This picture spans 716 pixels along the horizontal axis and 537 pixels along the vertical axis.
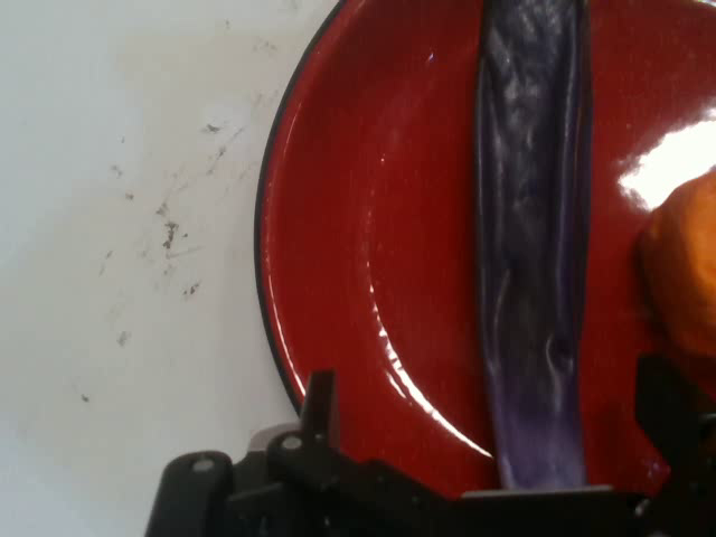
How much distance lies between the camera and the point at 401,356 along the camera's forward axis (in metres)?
0.249

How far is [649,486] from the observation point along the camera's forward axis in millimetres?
224

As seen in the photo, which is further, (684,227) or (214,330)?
(214,330)

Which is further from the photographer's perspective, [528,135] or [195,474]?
[528,135]

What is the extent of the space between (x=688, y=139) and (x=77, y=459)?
0.867ft

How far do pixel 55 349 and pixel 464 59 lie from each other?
207 mm

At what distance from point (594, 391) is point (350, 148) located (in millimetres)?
124

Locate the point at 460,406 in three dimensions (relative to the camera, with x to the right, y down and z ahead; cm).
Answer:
(3.6, 5.0, 24.2)

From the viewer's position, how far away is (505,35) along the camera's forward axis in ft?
0.729

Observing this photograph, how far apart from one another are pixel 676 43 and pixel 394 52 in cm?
10.0

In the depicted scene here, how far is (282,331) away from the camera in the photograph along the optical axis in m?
0.232

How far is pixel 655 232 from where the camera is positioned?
0.214 m

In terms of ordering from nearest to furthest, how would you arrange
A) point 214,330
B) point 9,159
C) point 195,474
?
point 195,474 < point 214,330 < point 9,159

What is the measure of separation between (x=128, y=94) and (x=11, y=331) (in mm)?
115

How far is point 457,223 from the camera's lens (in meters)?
0.252

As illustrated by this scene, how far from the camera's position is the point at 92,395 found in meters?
0.283

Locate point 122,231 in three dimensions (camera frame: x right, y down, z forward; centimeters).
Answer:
(-10.1, -1.6, 29.1)

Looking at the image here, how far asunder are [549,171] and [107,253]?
186mm

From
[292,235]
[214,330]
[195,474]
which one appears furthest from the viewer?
[214,330]

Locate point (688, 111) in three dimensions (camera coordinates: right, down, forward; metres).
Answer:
(0.115, -0.055, 0.238)

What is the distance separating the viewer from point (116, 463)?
27.6 centimetres

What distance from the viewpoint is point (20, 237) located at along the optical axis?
0.303m

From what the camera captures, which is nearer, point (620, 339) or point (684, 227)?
point (684, 227)
